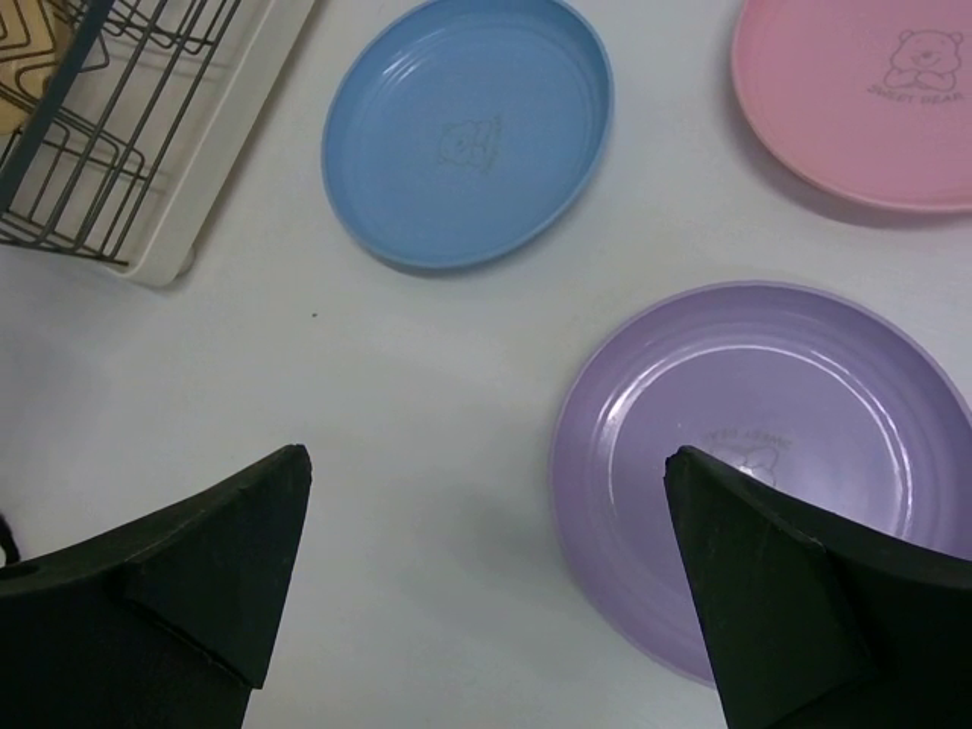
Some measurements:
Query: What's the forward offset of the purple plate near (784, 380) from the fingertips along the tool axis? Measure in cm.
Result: 11.9 cm
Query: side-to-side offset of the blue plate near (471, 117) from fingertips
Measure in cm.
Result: left 1.1 cm
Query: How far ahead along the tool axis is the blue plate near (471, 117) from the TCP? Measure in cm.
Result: 31.4 cm
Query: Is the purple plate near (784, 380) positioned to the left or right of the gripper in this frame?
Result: right
